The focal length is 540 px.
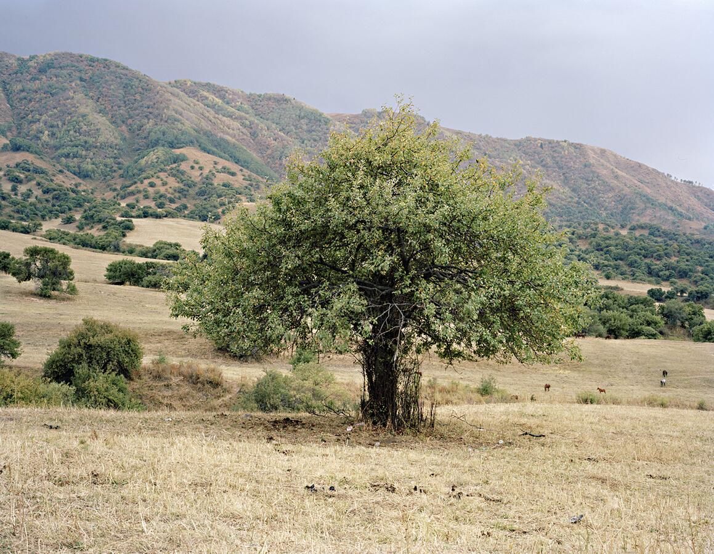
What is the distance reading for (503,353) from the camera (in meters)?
14.6

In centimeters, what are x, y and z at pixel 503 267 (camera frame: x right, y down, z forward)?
(360, -23, 1318)

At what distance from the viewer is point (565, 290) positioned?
42.1ft

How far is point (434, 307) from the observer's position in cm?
1164

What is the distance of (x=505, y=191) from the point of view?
16797 millimetres

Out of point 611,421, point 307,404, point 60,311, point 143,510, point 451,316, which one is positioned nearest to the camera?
point 143,510

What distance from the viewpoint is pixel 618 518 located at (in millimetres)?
7562

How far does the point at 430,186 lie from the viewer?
13836mm

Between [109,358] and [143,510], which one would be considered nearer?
[143,510]

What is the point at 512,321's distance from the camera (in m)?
13.6

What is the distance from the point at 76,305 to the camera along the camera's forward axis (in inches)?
1868

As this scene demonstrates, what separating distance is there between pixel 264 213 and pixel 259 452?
592cm

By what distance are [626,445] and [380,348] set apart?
7607mm

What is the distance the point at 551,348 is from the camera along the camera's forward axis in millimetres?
13727

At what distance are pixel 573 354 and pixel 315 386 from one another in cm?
1669

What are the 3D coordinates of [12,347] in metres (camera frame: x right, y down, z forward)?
(-18.26, 3.73, 28.41)

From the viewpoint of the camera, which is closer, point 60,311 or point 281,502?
point 281,502

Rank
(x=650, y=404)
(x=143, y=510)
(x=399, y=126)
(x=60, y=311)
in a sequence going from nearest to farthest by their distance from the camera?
(x=143, y=510), (x=399, y=126), (x=650, y=404), (x=60, y=311)

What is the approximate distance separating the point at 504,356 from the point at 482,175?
518cm

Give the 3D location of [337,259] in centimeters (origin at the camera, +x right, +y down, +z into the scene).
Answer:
(-53, -47, 1445)

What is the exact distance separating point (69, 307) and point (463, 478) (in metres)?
45.0

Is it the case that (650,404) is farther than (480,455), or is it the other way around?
(650,404)

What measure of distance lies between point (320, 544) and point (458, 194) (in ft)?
30.6
